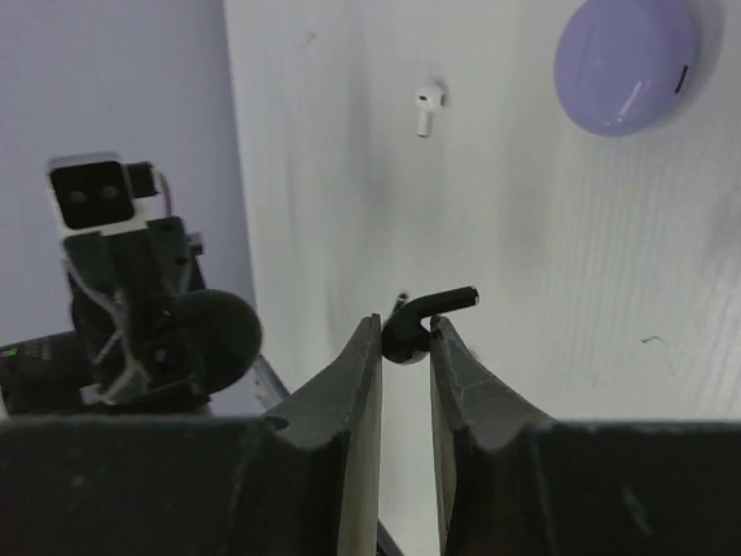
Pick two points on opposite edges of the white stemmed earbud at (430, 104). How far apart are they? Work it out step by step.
Physical span ~ 2.8 cm
Edge pixels: (430, 84), (430, 134)
Span in pixels = 134 - 84 = 50 px
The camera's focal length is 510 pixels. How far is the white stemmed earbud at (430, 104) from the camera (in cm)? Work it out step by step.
Depth = focal length * physical span / span in pixels = 510 * 2.8 / 50 = 28.6 cm
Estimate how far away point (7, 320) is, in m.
0.631
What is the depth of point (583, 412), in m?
0.233
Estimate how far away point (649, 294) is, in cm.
19.2
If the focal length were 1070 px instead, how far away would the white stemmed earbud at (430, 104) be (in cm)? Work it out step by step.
Depth = focal length * physical span / span in pixels = 1070 * 2.8 / 50 = 59.9 cm
